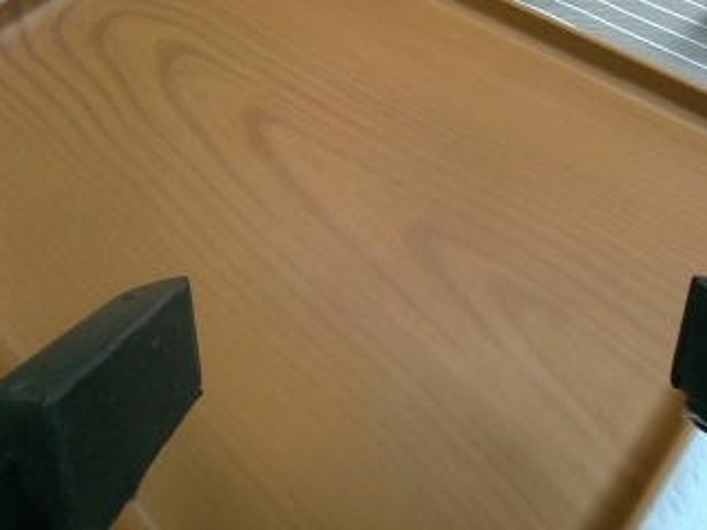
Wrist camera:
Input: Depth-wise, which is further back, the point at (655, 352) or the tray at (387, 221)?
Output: the tray at (387, 221)
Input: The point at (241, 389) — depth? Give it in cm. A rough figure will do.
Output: 17 centimetres
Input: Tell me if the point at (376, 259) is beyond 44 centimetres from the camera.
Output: no
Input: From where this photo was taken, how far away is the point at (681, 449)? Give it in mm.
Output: 133 millimetres
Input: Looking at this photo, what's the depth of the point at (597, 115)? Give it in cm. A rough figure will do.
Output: 20 centimetres
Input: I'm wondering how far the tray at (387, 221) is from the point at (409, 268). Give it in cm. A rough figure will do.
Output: 2 centimetres
